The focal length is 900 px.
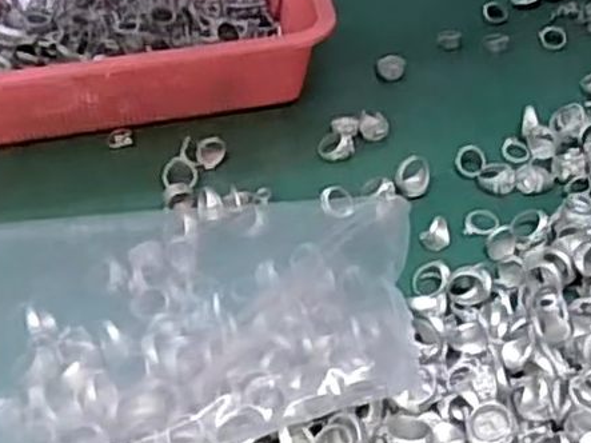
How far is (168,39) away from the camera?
72.3cm

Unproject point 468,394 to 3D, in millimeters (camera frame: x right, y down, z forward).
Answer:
(94, 93, 482)

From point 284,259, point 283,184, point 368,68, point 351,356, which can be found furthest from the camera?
point 368,68

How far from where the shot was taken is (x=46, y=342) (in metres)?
0.548

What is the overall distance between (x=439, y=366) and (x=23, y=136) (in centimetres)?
36.8

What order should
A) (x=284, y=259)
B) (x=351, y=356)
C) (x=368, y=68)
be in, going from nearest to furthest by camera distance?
(x=351, y=356) < (x=284, y=259) < (x=368, y=68)

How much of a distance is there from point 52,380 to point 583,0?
1.935 ft

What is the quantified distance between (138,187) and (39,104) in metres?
0.092

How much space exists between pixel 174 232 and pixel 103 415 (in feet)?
0.485

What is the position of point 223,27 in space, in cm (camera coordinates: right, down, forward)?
(-5.6, -15.2, 70.7)

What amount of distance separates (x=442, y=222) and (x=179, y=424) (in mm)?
224

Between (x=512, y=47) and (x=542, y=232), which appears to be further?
(x=512, y=47)

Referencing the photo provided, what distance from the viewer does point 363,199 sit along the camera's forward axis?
62.8cm

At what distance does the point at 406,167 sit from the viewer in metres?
0.632

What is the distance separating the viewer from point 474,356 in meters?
0.510

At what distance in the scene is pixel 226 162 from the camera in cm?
68.2

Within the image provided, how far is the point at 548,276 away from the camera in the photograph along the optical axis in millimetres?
553

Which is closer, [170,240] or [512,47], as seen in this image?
[170,240]

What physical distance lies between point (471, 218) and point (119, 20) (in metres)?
0.323

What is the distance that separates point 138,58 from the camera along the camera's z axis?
0.682 m

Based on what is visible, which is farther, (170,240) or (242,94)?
(242,94)

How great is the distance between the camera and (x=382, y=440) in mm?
462

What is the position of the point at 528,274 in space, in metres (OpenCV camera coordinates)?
(0.148, 0.034, 0.561)
